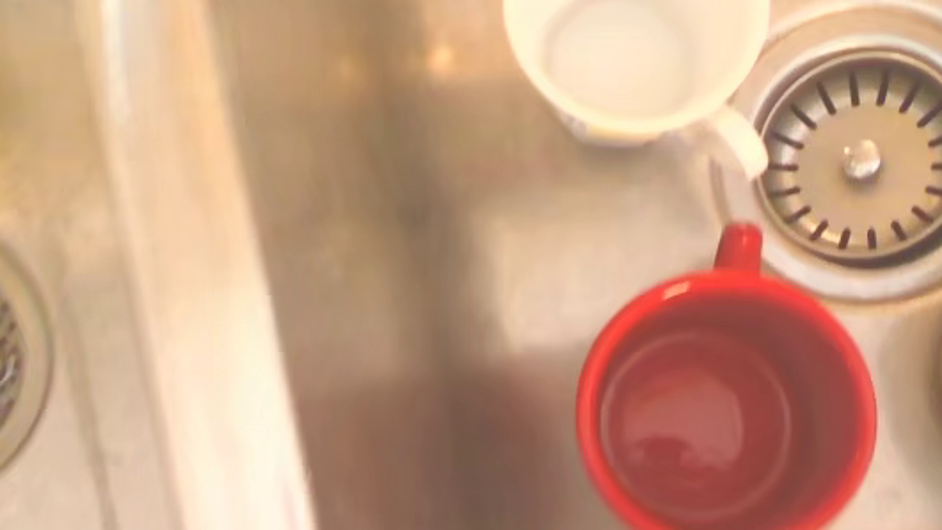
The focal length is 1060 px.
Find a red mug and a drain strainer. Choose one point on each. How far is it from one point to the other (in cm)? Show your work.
Red mug: pixel (729, 408), depth ≈ 42.2 cm
Drain strainer: pixel (6, 354), depth ≈ 44.7 cm
Gap in the image plane ≈ 29.8 cm
Depth gap = 44.7 - 42.2 = 2.5 cm
Distance = √(gap in the image plane² + depth gap²) = √(29.8² + 2.5²) = 29.9 cm
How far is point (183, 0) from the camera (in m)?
0.239
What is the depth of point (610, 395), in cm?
42.2
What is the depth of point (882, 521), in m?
0.420
